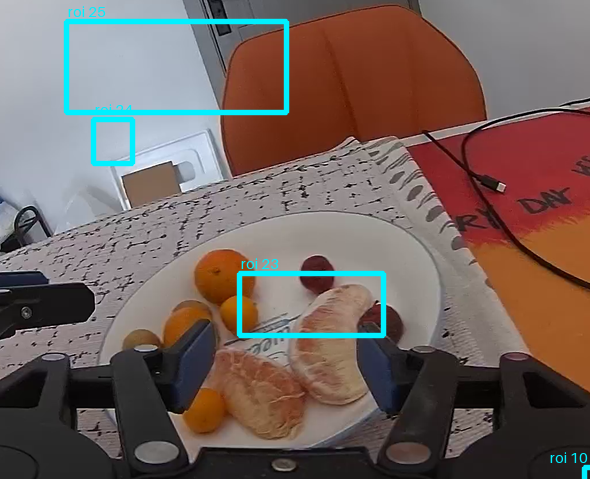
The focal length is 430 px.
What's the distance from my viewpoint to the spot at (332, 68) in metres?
Its depth is about 0.756m.

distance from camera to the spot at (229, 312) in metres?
It's roughly 0.265m from the lens.

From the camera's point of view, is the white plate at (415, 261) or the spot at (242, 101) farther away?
The spot at (242, 101) is the farther one.

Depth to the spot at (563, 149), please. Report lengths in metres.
Maybe 0.384m.

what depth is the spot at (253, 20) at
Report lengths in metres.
Around 1.492m.

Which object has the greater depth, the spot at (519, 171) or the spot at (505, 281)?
The more distant is the spot at (519, 171).

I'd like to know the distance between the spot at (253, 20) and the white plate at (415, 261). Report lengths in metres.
I get 1.530m.

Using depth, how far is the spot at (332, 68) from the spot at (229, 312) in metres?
Estimated: 0.621m.

